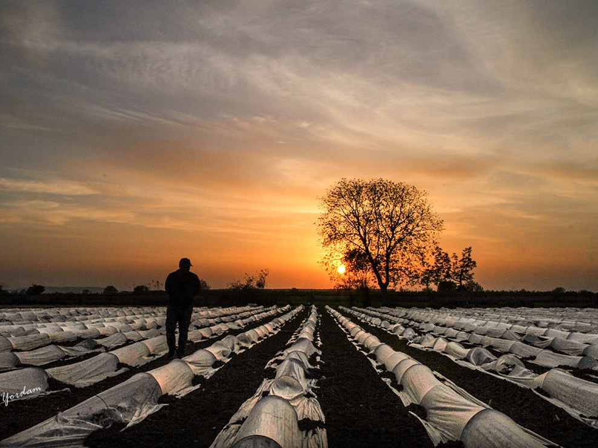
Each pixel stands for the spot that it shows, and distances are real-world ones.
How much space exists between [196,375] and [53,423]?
142 inches

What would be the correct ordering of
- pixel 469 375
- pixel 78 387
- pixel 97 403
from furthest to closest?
1. pixel 469 375
2. pixel 78 387
3. pixel 97 403

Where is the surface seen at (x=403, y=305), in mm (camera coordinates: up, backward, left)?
(-8012, -47219, -10188)

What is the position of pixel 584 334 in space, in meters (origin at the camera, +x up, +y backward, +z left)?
(-2.94, -12.80, -7.56)

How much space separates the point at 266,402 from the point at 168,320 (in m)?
5.80

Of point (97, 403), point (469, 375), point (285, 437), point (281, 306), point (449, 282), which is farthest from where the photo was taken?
point (449, 282)

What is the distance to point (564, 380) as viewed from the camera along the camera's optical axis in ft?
22.8

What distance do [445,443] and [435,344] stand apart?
8.02 m

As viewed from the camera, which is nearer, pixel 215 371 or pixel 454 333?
pixel 215 371

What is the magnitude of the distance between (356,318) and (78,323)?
17644 millimetres

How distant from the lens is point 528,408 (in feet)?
21.9

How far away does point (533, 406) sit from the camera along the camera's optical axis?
6.72 meters

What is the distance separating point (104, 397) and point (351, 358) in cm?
668

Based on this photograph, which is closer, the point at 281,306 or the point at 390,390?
the point at 390,390

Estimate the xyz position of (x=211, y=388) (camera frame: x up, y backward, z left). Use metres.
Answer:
(-2.68, -7.81, 1.42)

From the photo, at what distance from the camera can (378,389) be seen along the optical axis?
7.96 m

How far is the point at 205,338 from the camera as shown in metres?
15.3

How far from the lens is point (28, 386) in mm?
6876

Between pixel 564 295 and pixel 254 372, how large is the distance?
5218 centimetres

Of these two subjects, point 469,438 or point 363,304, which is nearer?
point 469,438

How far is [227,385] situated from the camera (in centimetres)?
806

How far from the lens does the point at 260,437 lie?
4.29m

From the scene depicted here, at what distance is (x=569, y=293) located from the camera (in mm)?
53279
